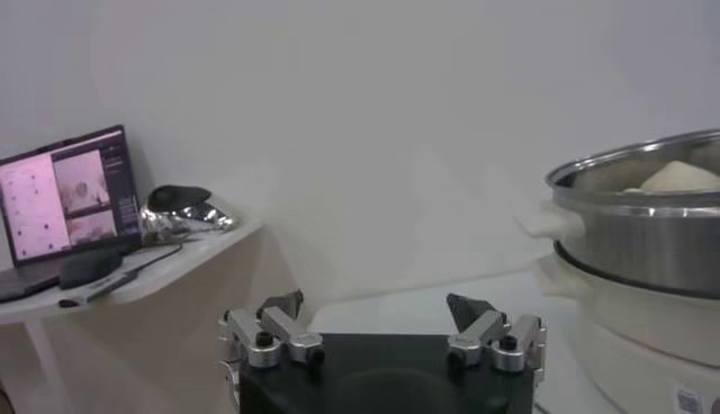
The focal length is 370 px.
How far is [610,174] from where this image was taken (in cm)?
43.0

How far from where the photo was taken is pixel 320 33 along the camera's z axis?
2.245 ft

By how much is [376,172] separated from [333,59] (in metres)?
0.23

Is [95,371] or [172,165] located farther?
[95,371]

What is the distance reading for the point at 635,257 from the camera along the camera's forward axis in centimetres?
27.2

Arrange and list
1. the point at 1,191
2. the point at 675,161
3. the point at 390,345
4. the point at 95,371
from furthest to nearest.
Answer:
the point at 95,371
the point at 1,191
the point at 675,161
the point at 390,345

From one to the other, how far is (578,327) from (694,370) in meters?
0.12

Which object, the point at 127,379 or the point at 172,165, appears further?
the point at 127,379

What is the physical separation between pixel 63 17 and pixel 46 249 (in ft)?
1.65

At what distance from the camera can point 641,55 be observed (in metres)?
0.60

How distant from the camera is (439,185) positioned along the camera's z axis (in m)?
0.69

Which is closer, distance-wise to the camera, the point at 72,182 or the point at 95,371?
the point at 72,182

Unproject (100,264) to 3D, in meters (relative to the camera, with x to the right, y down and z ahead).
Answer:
(-0.390, 0.084, 0.547)

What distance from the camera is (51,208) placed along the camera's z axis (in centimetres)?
80.9

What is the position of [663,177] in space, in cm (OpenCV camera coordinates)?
(32.5, -3.4, 39.5)

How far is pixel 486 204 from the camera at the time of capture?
682mm

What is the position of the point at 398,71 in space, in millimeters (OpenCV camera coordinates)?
(67, -248, 670)

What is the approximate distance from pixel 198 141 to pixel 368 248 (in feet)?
1.36

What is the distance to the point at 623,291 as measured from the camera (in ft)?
0.95

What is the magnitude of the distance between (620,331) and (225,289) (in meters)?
0.72

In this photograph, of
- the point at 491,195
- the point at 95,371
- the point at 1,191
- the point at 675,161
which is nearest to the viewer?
the point at 675,161

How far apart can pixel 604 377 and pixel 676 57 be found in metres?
0.55

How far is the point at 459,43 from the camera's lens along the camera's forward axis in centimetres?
64.4
